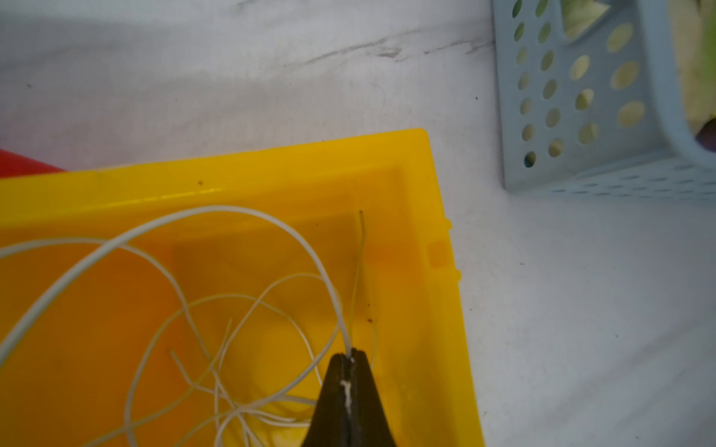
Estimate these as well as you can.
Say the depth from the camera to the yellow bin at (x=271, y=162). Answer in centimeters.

Roughly 6.7 cm.

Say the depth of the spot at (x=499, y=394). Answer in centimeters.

Roughly 15.0 cm.

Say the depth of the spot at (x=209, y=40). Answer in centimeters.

Roughly 14.5 cm.

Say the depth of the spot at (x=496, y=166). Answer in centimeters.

Roughly 16.4 cm.

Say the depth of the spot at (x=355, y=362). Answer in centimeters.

Roughly 8.4 cm.

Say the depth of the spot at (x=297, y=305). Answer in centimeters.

Roughly 13.7 cm.

